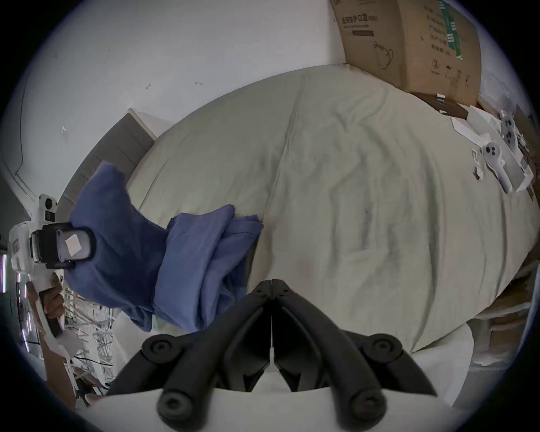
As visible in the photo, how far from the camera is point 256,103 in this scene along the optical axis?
19.19 inches

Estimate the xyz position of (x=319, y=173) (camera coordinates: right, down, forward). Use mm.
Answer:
(76, -65, 231)

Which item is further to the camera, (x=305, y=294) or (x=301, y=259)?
(x=301, y=259)

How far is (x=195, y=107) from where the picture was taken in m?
0.876

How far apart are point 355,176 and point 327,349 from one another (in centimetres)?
22.3

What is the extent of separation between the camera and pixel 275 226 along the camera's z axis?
21.3 centimetres

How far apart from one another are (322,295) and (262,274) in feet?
0.245

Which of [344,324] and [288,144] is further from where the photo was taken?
[288,144]

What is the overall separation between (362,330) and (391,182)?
19.4 centimetres

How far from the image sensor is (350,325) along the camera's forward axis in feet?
0.416

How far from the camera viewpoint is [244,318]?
0.064 m

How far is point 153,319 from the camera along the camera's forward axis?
0.204 meters

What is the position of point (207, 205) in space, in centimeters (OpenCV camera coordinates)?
(-11.7, -2.1, 28.5)

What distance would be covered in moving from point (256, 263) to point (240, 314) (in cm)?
13.1

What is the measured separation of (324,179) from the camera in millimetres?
224

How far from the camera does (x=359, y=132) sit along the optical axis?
249mm

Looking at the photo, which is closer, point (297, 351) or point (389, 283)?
point (297, 351)
